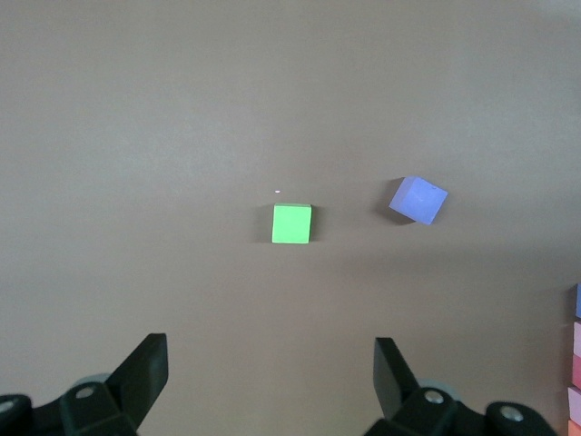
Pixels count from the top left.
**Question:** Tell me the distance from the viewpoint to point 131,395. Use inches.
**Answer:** 4.7 inches

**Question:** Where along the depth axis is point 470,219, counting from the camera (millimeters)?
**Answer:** 622 millimeters

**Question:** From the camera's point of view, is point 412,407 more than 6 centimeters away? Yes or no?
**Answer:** yes

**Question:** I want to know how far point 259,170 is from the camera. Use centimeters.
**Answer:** 61.5 centimeters

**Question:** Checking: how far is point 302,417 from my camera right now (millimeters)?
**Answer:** 672 millimeters

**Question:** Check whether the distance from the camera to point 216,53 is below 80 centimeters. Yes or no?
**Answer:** yes

